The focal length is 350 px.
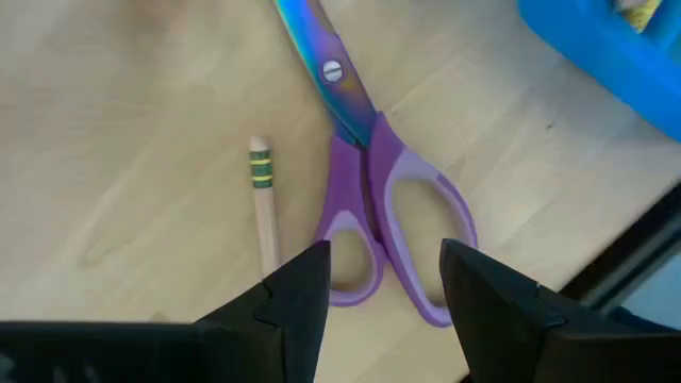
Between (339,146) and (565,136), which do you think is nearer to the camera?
(339,146)

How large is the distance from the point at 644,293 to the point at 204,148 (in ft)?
0.765

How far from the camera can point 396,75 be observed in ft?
0.457

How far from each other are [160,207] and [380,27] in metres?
0.113

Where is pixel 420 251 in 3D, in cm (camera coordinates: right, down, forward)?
(3.6, 2.6, 15.9)

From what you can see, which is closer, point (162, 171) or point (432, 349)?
point (162, 171)

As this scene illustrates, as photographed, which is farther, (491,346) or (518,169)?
(518,169)

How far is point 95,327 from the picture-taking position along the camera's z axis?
0.036 metres

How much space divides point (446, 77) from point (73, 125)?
145 millimetres

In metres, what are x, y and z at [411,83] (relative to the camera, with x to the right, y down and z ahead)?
(0.028, -0.046, 0.141)

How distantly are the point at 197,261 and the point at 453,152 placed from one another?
0.120 meters

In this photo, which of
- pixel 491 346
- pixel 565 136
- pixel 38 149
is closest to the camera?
pixel 491 346

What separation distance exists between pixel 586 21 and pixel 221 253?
15.7 centimetres

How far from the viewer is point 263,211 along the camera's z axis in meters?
0.142

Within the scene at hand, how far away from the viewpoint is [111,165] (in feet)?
0.428

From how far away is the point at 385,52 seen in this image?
13.7 centimetres

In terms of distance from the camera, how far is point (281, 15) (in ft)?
0.401

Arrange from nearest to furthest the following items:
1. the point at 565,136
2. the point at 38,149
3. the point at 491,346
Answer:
the point at 491,346, the point at 38,149, the point at 565,136

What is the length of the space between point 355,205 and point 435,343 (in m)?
0.089

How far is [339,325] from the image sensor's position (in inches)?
6.42

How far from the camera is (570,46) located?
13.0 centimetres

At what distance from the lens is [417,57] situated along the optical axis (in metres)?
0.139

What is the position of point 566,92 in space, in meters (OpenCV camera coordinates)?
(0.100, -0.046, 0.152)
